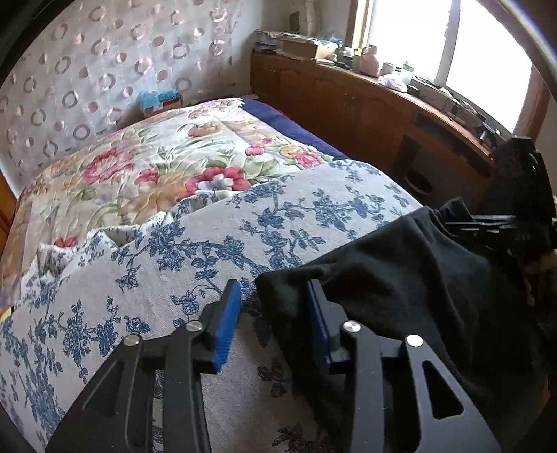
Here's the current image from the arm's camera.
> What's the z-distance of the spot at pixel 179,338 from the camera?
About 6.5 centimetres
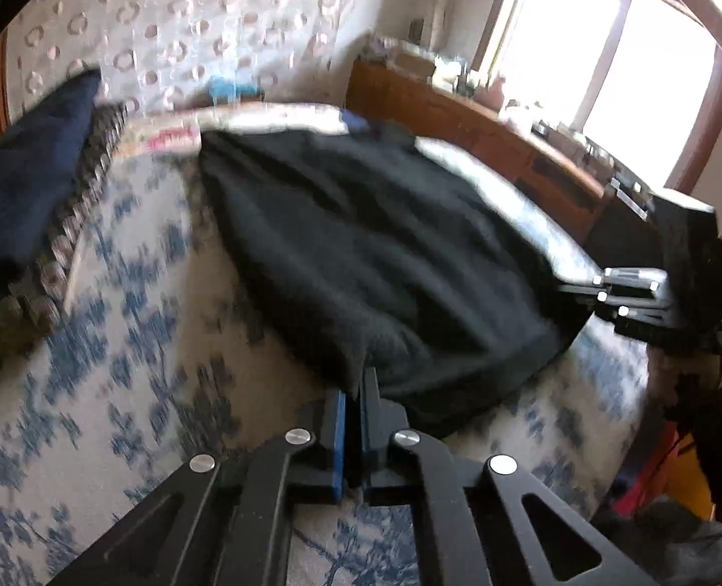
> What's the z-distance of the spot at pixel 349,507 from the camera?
About 10.7 centimetres
